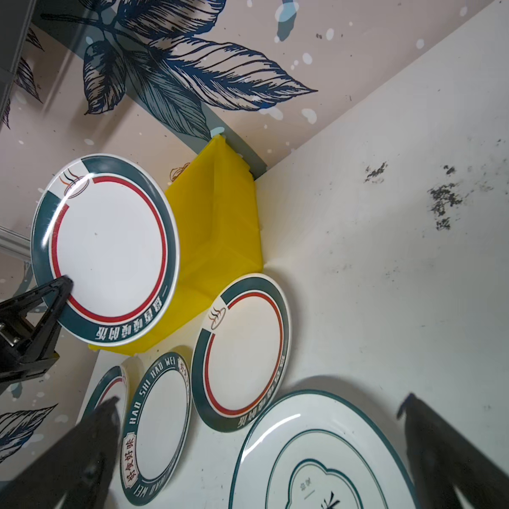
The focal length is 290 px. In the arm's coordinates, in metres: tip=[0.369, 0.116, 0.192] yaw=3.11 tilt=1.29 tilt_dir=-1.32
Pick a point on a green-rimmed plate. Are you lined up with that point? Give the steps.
Green-rimmed plate: pixel (316, 457)
Where the gripper would land, going straight down: (442, 460)
Error right in the picture: about -0.102 m
Error up in the picture: about 0.011 m
Picture right, in the arm's axes = (cos(yaw), sin(yaw)) = (cos(3.11), sin(3.11)) = (-1.000, 0.032)
Picture up, in the arm's axes = (-sin(yaw), cos(yaw)) = (-0.032, -1.000)
Move = error right * picture right + error up * picture up = -0.102 * (-1.000, 0.032) + 0.011 * (-0.032, -1.000) = (0.102, -0.014) m
New position = tip + move = (0.369, 0.116) + (0.102, -0.014) = (0.471, 0.102) m
Length of the move = sqrt(0.102^2 + (-0.014)^2) = 0.103 m
Lined up (within 0.02 m)? 0.103 >= 0.02, so no
